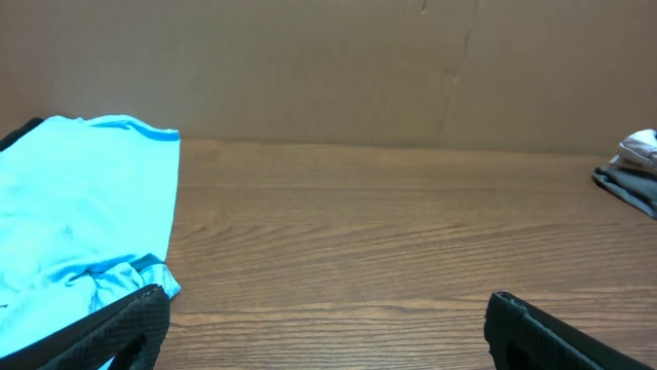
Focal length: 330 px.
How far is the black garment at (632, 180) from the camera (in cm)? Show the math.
True size ≈ 5.9 cm
Endpoints: (622, 200), (639, 170)
Size in pixels = √((639 − 622)² + (200 − 170)²) = 34 px
Distance = focal length × true size / size in pixels = 330 × 5.9 / 34 = 57.3 cm
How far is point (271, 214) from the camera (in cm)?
42.0
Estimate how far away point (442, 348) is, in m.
0.281
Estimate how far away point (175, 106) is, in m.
0.556
